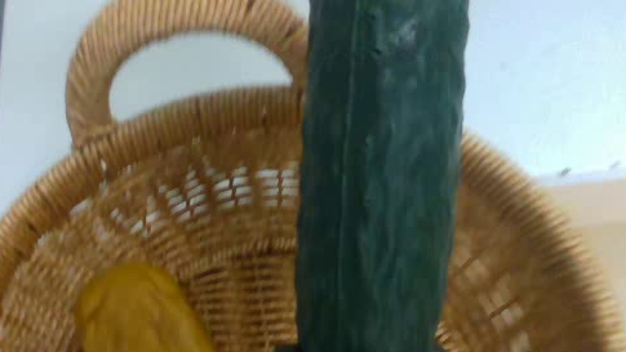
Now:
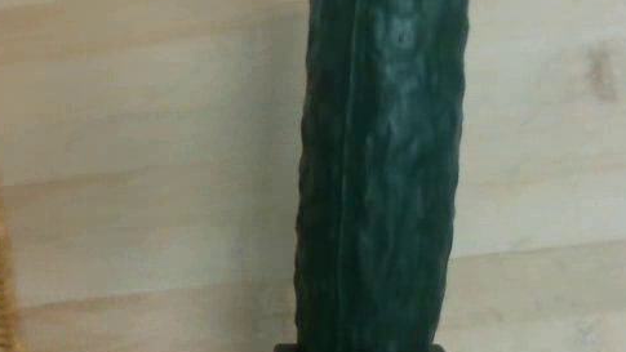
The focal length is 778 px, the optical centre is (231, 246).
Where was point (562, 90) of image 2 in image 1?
out of view
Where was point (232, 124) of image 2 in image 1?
out of view
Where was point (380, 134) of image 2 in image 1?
moved
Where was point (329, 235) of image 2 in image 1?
moved
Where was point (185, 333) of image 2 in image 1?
out of view
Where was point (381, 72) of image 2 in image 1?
moved
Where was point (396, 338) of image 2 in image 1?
moved
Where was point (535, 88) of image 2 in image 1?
out of view
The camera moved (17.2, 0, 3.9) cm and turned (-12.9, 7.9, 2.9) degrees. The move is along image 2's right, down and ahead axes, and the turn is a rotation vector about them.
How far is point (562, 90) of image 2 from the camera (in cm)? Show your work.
Match in image 1: out of view, so can't triangulate
Depth by eye ≈ 27.6 cm
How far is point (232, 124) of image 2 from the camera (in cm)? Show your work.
Match in image 1: out of view, so can't triangulate
Depth by eye ≈ 29.4 cm
